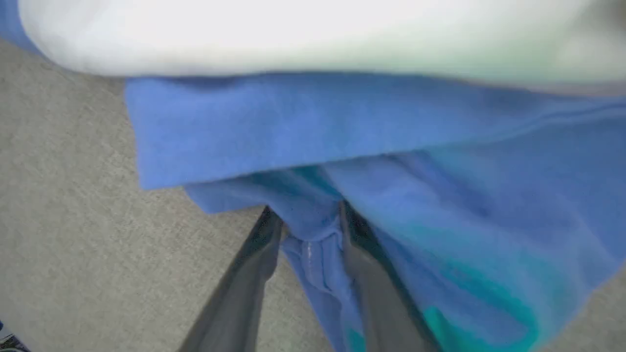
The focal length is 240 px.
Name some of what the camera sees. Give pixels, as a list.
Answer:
- blue hem (313, 254)

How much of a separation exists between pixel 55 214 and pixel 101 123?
0.05 m

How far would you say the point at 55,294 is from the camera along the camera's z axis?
11.0cm

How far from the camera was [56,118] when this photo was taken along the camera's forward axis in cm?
10.4

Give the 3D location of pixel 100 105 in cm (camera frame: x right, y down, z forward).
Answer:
(-9.2, -3.0, 10.2)

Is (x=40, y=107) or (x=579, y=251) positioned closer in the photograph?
(x=579, y=251)

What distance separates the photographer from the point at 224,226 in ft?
0.32

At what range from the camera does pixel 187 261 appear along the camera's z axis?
0.323 feet

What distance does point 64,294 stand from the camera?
0.11 m

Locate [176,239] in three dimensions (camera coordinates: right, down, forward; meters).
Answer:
(-0.055, 0.026, 0.099)

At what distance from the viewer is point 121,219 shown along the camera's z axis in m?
0.10

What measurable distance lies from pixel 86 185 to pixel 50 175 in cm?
2.1

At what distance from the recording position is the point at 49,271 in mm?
109

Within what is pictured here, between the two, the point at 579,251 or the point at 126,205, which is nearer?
the point at 579,251

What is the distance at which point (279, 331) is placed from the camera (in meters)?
0.10

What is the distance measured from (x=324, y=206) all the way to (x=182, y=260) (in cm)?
6.4

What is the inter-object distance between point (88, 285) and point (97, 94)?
0.284 feet
